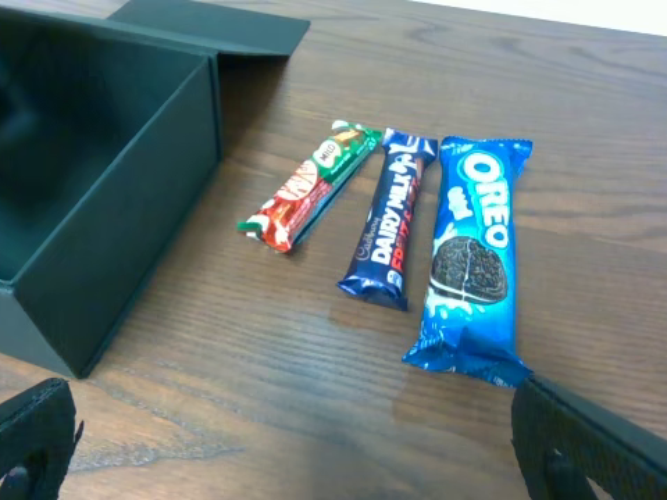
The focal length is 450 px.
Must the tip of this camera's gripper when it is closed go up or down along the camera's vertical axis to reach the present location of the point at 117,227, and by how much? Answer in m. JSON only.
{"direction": "up", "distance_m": 0.045}

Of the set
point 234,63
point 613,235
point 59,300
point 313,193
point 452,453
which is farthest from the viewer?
point 234,63

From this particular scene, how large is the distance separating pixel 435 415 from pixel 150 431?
0.441ft

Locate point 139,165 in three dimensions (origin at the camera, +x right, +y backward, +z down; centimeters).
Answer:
(-9.0, -20.0, -3.9)

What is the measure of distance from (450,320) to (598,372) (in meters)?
0.098

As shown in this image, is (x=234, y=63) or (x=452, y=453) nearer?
(x=452, y=453)

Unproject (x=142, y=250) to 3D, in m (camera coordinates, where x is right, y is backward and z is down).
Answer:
(-0.100, -0.227, 0.000)

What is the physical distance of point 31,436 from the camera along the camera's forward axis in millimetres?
77

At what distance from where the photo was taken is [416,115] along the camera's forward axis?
38.1 centimetres

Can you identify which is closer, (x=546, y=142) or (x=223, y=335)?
(x=223, y=335)

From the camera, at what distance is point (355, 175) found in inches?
12.80

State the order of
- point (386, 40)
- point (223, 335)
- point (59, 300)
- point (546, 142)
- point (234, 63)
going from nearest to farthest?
point (59, 300) → point (223, 335) → point (546, 142) → point (234, 63) → point (386, 40)

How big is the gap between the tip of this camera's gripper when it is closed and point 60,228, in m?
0.117

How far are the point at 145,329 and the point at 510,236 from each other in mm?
200

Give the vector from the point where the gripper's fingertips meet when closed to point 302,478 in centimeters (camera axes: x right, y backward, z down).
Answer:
(-0.4, -10.2, 6.5)

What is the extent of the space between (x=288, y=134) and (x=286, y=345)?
0.590 feet

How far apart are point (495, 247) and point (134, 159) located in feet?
0.596

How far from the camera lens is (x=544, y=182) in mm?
343

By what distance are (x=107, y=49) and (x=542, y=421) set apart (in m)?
0.298

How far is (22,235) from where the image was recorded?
255mm

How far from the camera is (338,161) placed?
0.988 feet

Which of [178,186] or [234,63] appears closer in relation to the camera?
[178,186]

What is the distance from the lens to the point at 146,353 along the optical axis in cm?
22.2

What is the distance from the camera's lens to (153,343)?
0.225m

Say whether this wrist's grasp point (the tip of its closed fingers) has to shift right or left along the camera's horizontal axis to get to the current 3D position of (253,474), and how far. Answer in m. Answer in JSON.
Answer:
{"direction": "left", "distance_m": 0.025}

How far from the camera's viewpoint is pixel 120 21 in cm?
43.4

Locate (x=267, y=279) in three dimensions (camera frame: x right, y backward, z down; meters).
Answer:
(-0.039, -0.260, 0.017)
